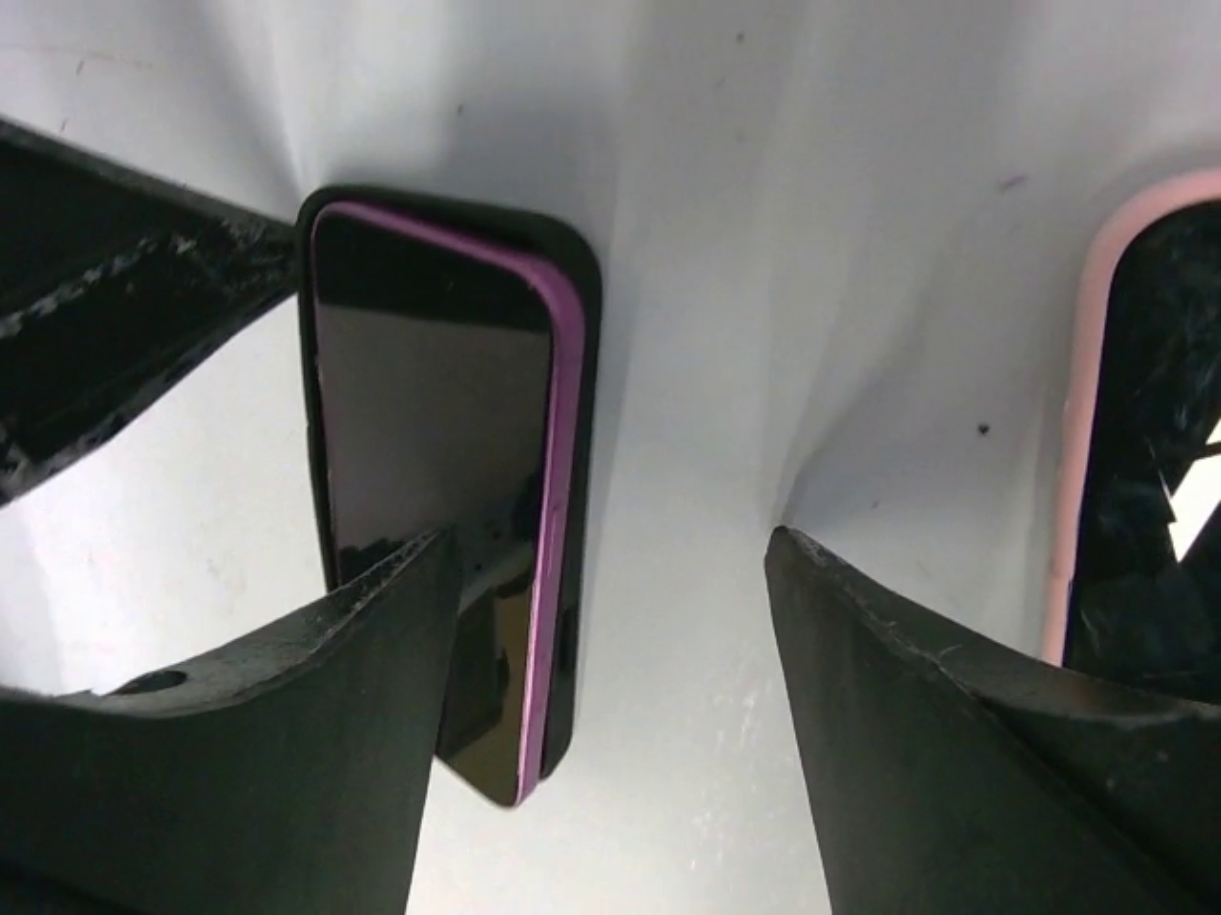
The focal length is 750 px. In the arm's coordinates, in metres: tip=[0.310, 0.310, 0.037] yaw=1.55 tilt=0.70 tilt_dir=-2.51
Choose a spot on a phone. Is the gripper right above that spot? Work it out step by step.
Phone: at (451, 313)
Going straight down, the gripper lands at: (655, 495)
Gap right in the picture ≈ -0.038 m
Gap up in the picture ≈ 0.040 m
Picture right, in the arm's axes = (cos(yaw), sin(yaw)) = (cos(1.55), sin(1.55)) = (0.021, 1.000)
Picture up, in the arm's axes = (-sin(yaw), cos(yaw)) = (-1.000, 0.021)
Move = gap right × picture right + gap up × picture up = -0.038 × (0.021, 1.000) + 0.040 × (-1.000, 0.021) = (-0.041, -0.037) m
Goal = tip + move = (0.310, 0.310) + (-0.041, -0.037) = (0.269, 0.273) m
Length of the move = √((-0.041)² + (-0.037)²) = 0.055 m
Lined up (within 0.02 m)? 0.055 ≥ 0.02, so no
